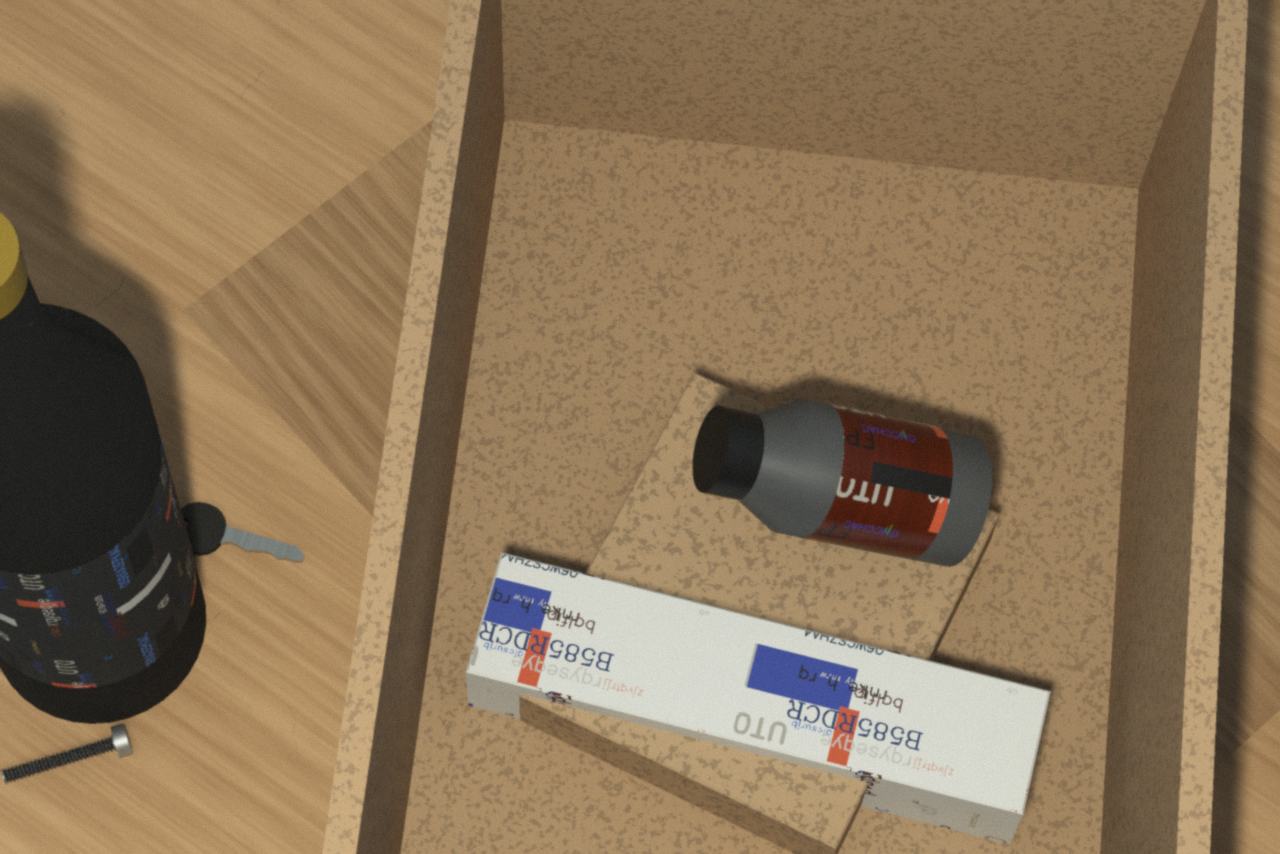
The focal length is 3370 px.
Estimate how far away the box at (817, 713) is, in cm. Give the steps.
Real span ≈ 19.4 cm
Opposite edges: (479, 628), (1032, 768)
Span in pixels = √((1032 - 479)² + (768 - 628)²) = 570 px
Depth = focal length × real span / span in pixels = 3370 × 19.4 / 570 = 114.7 cm
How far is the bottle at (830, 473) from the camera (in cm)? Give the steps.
Real span ≈ 10.2 cm
Opposite edges: (694, 446), (988, 505)
Span in pixels = √((988 - 694)² + (505 - 446)²) = 300 px
Depth = focal length × real span / span in pixels = 3370 × 10.2 / 300 = 114.6 cm
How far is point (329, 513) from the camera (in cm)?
121.2
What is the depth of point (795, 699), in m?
1.15
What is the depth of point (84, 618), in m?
1.08
